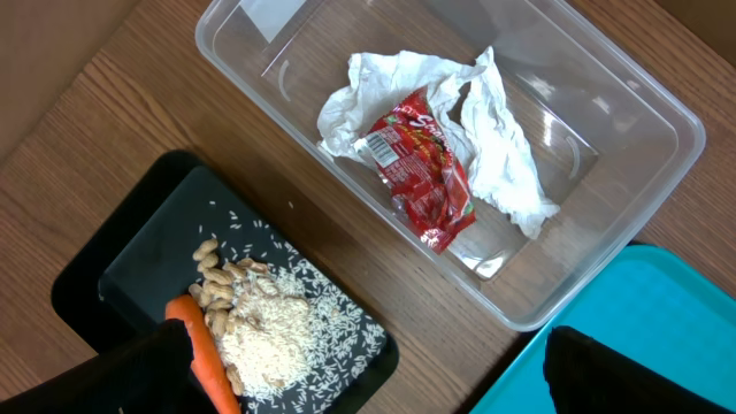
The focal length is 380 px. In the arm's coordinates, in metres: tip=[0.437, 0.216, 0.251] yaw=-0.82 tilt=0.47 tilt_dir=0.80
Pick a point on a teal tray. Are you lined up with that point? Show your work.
Teal tray: pixel (650, 309)
Going straight down, the gripper lands at: (376, 248)
Error right in the image: about 0.247 m
Error up in the image: about -0.052 m
Image right, in the arm's axes = (cos(yaw), sin(yaw)) = (cos(-0.82), sin(-0.82)) = (0.682, -0.731)
Image up, in the arm's axes = (-sin(yaw), cos(yaw)) = (0.731, 0.682)
Move = error right * image right + error up * image up = 0.247 * (0.682, -0.731) + (-0.052) * (0.731, 0.682) = (0.130, -0.216) m
Target = tip + move = (0.437, 0.216) + (0.130, -0.216) = (0.567, 0.000) m
Length of the move = sqrt(0.130^2 + (-0.216)^2) = 0.252 m
Lined up (within 0.02 m)? 0.252 >= 0.02, so no
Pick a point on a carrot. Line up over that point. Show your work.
Carrot: pixel (182, 308)
Going straight down, the gripper lands at: (376, 248)
Error right in the image: about -0.173 m
Error up in the image: about -0.053 m
Image right, in the arm's axes = (cos(yaw), sin(yaw)) = (cos(-0.82), sin(-0.82)) = (0.682, -0.731)
Image up, in the arm's axes = (-sin(yaw), cos(yaw)) = (0.731, 0.682)
Move = error right * image right + error up * image up = -0.173 * (0.682, -0.731) + (-0.053) * (0.731, 0.682) = (-0.157, 0.090) m
Target = tip + move = (0.437, 0.216) + (-0.157, 0.090) = (0.280, 0.306) m
Length of the move = sqrt((-0.157)^2 + 0.090^2) = 0.181 m
Lined up before moving (within 0.02 m)? 0.181 >= 0.02, so no
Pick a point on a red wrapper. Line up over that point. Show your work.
Red wrapper: pixel (405, 142)
Going straight down, the gripper lands at: (376, 248)
Error right in the image: about 0.023 m
Error up in the image: about 0.089 m
Image right, in the arm's axes = (cos(yaw), sin(yaw)) = (cos(-0.82), sin(-0.82)) = (0.682, -0.731)
Image up, in the arm's axes = (-sin(yaw), cos(yaw)) = (0.731, 0.682)
Move = error right * image right + error up * image up = 0.023 * (0.682, -0.731) + 0.089 * (0.731, 0.682) = (0.081, 0.044) m
Target = tip + move = (0.437, 0.216) + (0.081, 0.044) = (0.518, 0.260) m
Length of the move = sqrt(0.081^2 + 0.044^2) = 0.092 m
Lined up before moving (within 0.02 m)? 0.092 >= 0.02, so no
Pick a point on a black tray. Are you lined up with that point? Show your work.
Black tray: pixel (123, 254)
Going straight down, the gripper lands at: (376, 248)
Error right in the image: about -0.244 m
Error up in the image: about -0.009 m
Image right, in the arm's axes = (cos(yaw), sin(yaw)) = (cos(-0.82), sin(-0.82)) = (0.682, -0.731)
Image up, in the arm's axes = (-sin(yaw), cos(yaw)) = (0.731, 0.682)
Move = error right * image right + error up * image up = -0.244 * (0.682, -0.731) + (-0.009) * (0.731, 0.682) = (-0.173, 0.172) m
Target = tip + move = (0.437, 0.216) + (-0.173, 0.172) = (0.264, 0.388) m
Length of the move = sqrt((-0.173)^2 + 0.172^2) = 0.244 m
Lined up (within 0.02 m)? 0.244 >= 0.02, so no
